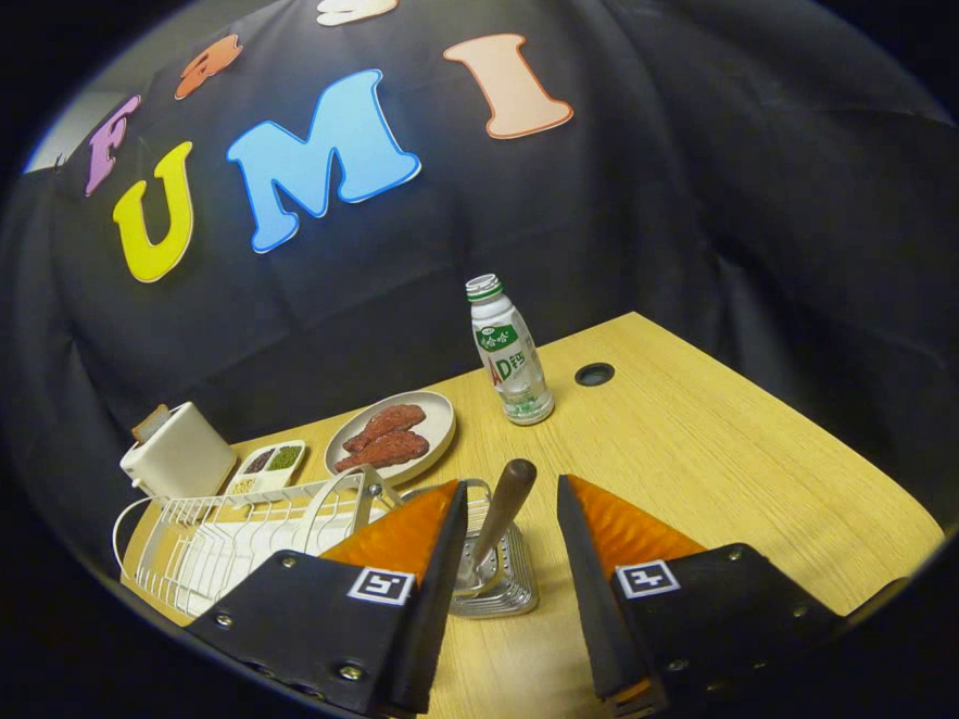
the small bottle measured width ... 2.2 in
the small bottle depth from viewpoint ... 13.7 in
